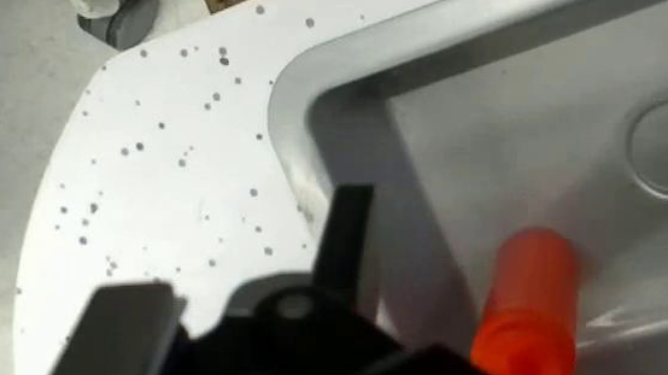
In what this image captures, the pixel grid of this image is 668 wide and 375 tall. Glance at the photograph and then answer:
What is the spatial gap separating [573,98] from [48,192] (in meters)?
0.200

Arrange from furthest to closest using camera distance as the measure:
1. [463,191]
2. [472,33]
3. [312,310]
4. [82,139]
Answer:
1. [463,191]
2. [82,139]
3. [472,33]
4. [312,310]

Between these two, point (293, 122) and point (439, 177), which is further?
point (439, 177)

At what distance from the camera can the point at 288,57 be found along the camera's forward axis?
0.296 meters

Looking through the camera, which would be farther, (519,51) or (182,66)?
(519,51)

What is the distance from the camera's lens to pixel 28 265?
360 mm

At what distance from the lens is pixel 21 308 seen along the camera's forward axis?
0.367 meters

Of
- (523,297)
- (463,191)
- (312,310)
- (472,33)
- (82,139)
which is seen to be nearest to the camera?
(312,310)

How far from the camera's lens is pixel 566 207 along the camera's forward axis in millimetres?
349

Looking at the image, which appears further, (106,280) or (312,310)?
(106,280)

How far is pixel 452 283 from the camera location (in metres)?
0.364

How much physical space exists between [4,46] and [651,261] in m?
0.813

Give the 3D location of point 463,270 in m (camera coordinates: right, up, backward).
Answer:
(0.054, -0.035, -0.370)

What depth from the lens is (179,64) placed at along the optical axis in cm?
31.1

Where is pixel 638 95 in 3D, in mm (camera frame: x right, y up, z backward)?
(117, 35, -327)

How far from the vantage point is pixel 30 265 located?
0.359m

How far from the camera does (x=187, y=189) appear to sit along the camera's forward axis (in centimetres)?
32.6

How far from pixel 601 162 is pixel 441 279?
79 mm

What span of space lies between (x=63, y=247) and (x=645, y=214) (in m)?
0.222

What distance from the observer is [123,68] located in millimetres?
319

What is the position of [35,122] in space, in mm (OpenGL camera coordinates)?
(-312, 72, -1000)

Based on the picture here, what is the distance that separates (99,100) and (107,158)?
21mm
